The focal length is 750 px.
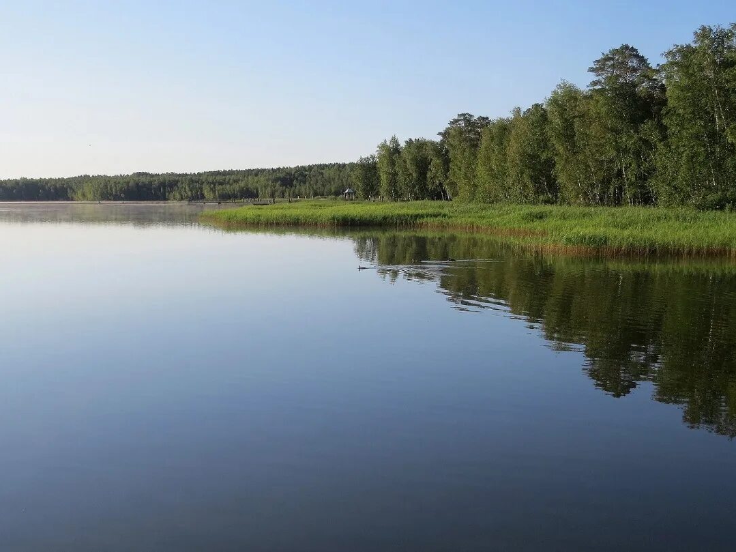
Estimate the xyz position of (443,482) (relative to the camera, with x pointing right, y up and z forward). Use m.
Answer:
(0.77, -2.10, 7.62)

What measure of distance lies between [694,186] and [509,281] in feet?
82.1

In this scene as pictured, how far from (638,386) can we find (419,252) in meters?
24.1

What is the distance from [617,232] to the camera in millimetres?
31496

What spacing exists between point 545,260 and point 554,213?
1690 centimetres

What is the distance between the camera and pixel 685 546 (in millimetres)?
6323

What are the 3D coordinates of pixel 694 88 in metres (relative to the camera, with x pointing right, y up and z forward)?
(18.60, 10.70, 42.81)

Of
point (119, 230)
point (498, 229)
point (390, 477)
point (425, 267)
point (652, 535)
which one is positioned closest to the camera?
point (652, 535)

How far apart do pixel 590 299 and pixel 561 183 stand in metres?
41.4

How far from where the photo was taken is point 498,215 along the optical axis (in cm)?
5047

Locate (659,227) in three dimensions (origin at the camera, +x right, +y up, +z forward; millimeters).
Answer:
(12687, 2104, 32614)

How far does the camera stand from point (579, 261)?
28.7 meters

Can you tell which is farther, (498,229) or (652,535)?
(498,229)

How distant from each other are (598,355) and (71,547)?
9.45 metres

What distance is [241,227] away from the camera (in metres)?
58.6

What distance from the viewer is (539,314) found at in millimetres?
17424

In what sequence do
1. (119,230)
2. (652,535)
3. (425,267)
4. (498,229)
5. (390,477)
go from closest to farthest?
1. (652,535)
2. (390,477)
3. (425,267)
4. (498,229)
5. (119,230)

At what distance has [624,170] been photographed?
51067 millimetres

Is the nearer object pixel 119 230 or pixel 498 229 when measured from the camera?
pixel 498 229

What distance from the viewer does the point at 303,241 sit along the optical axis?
43.4 meters

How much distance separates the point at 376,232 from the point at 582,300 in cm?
3275

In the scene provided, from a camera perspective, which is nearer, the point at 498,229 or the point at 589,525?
the point at 589,525

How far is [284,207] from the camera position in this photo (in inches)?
3121
